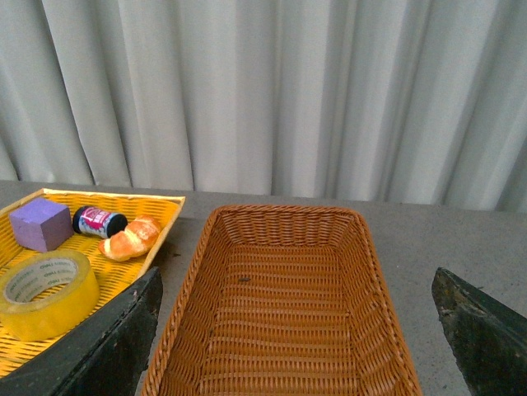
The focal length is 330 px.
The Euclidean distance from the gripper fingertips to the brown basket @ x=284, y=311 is 13 inches.
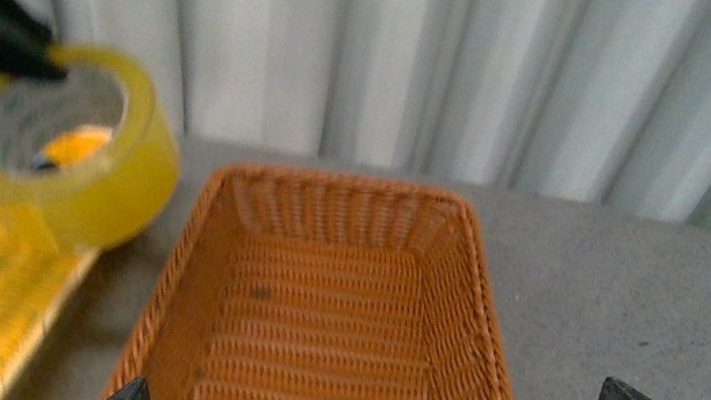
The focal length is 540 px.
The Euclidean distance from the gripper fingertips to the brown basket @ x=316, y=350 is 13 inches.
